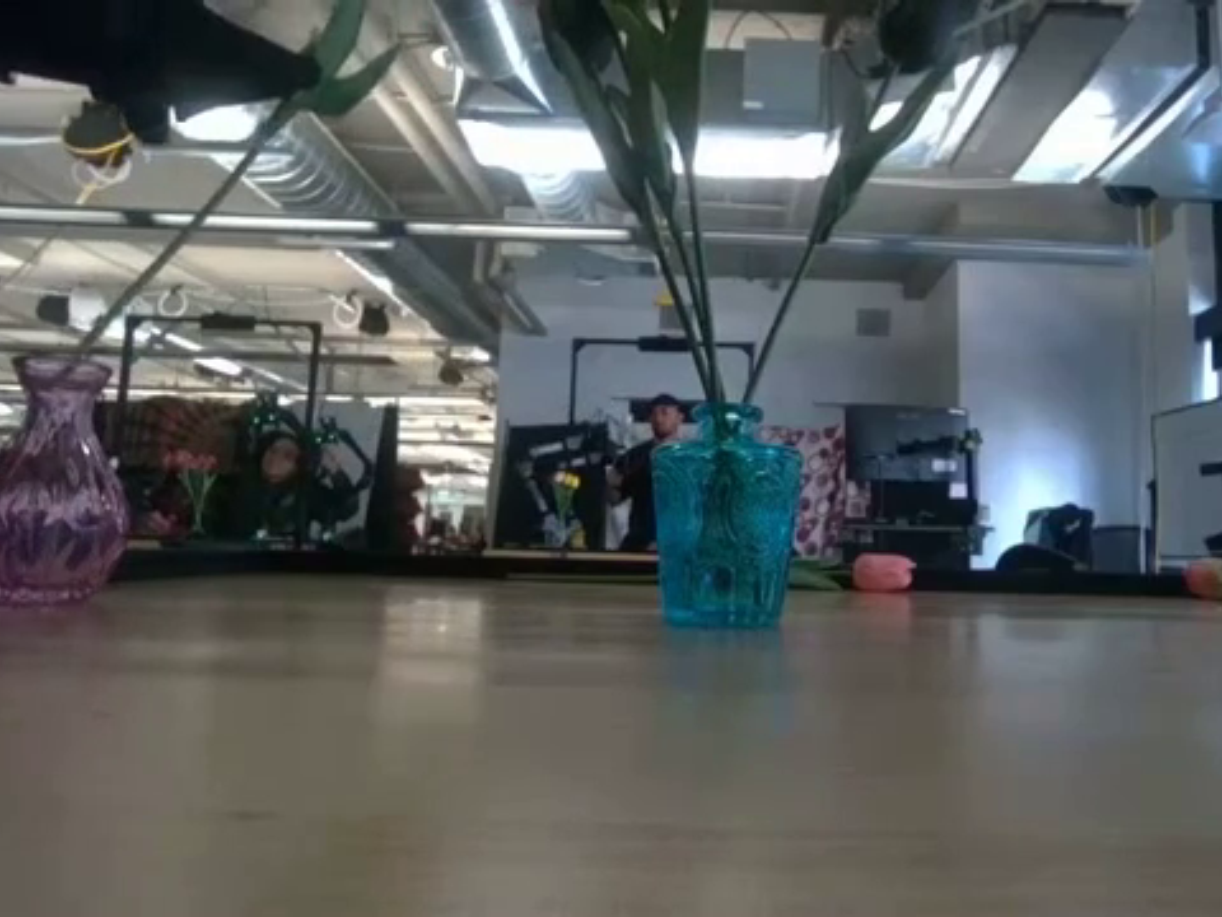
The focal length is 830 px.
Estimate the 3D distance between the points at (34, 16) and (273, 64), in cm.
10.0
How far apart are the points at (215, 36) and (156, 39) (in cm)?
3.5
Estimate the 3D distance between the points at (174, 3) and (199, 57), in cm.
2.8
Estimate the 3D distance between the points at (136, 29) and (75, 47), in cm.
7.5
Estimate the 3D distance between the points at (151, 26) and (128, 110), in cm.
9.3
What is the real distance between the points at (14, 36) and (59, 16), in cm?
2.3
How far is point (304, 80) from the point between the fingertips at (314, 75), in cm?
1.1
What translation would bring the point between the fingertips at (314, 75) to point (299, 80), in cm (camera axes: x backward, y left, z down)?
1.0, 0.3, 0.7
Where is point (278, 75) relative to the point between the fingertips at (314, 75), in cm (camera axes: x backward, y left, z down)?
1.7, 1.1, 0.8
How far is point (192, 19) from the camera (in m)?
0.426
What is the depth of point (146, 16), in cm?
40.1
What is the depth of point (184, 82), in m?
0.421
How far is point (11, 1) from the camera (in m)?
0.385
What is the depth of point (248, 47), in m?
0.442
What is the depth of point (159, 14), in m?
0.406
